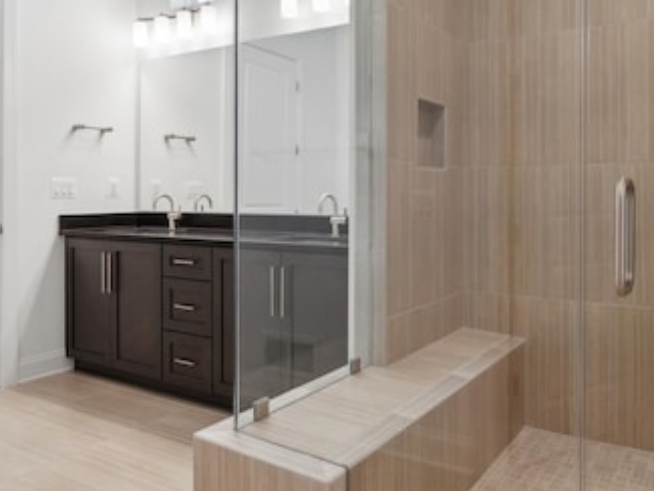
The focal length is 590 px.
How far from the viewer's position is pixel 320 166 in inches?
73.2

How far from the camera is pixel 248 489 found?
1453 mm

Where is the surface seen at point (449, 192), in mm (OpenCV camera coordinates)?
(331, -144, 1533)

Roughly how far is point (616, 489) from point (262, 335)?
3.46 ft

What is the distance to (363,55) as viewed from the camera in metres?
1.78

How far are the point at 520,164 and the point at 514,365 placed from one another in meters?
0.51

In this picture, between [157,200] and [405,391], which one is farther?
[157,200]

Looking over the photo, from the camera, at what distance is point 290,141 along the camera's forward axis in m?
1.87

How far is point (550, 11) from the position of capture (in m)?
1.39

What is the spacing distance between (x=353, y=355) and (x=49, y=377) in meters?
2.43

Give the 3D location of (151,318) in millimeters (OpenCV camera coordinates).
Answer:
(-896, 371, 3176)

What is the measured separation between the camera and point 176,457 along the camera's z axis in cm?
247

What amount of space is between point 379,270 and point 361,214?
19 centimetres

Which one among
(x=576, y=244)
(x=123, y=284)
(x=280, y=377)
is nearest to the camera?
(x=576, y=244)

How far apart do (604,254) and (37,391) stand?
3.01m

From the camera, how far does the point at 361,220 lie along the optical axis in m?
1.83

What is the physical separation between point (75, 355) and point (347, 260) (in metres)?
2.42

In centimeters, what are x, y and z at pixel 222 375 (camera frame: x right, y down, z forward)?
(-49, 61, 293)

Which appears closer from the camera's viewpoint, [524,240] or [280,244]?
[524,240]

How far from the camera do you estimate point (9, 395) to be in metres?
3.27

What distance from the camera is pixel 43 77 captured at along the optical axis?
3450 millimetres

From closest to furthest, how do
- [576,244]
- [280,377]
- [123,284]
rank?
[576,244] < [280,377] < [123,284]
